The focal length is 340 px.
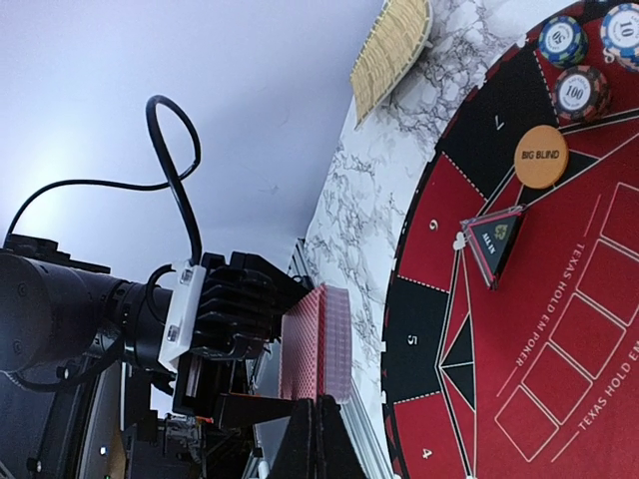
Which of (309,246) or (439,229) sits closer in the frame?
(439,229)

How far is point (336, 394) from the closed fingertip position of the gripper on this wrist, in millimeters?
72

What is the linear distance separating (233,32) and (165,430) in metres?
3.563

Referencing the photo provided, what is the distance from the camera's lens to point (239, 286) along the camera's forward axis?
0.130m

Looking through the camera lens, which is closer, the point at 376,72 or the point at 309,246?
the point at 376,72

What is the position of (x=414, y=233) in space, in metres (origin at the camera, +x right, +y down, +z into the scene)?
(0.110, -0.004, 0.356)

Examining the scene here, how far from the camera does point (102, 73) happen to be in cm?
49.0

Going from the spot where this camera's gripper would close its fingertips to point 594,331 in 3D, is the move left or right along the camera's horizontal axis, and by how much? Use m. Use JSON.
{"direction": "right", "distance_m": 0.168}

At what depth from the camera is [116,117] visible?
21.19 inches

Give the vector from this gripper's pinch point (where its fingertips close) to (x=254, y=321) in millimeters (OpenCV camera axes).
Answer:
(-22, -21, 28)

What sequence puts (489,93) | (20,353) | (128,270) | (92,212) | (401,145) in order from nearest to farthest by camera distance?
1. (20,353)
2. (489,93)
3. (401,145)
4. (92,212)
5. (128,270)

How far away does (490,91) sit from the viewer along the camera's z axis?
26.6 cm

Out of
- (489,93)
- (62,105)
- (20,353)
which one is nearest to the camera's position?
(20,353)

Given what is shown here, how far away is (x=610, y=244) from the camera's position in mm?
151

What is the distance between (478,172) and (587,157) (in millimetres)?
109

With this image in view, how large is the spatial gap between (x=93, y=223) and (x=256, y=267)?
0.606 metres

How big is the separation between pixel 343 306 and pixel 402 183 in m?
0.254

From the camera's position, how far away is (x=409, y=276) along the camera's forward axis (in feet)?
1.149

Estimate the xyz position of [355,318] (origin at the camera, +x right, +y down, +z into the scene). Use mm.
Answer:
(59, 109, 448)

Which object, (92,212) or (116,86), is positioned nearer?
(116,86)

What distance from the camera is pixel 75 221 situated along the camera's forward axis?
24.43 inches

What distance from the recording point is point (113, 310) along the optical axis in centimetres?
18.8

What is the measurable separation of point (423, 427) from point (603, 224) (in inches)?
9.10

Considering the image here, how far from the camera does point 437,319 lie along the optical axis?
0.295 m

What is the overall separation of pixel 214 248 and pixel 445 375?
0.584 m

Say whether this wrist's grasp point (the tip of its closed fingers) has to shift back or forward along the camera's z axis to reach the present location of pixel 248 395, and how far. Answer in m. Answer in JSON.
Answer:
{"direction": "forward", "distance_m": 0.086}

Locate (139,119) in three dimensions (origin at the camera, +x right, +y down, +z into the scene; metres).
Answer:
(-0.314, -0.215, 0.552)
